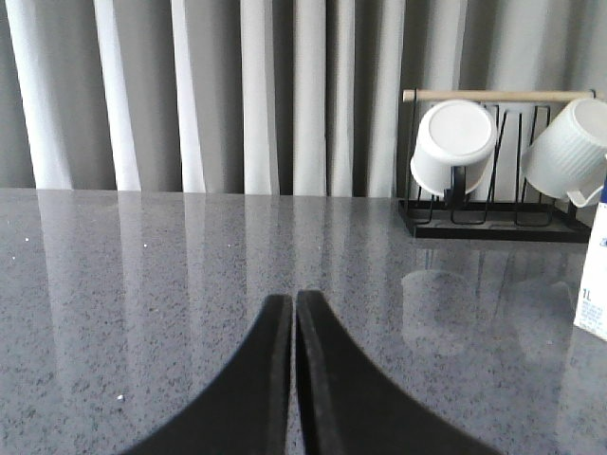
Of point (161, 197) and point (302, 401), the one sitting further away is point (161, 197).
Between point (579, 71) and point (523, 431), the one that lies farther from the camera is point (579, 71).
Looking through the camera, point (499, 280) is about 19 inches away.
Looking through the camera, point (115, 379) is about 13 inches away.
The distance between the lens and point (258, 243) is 23 inches.
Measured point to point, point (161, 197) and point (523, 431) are 25 inches apart.
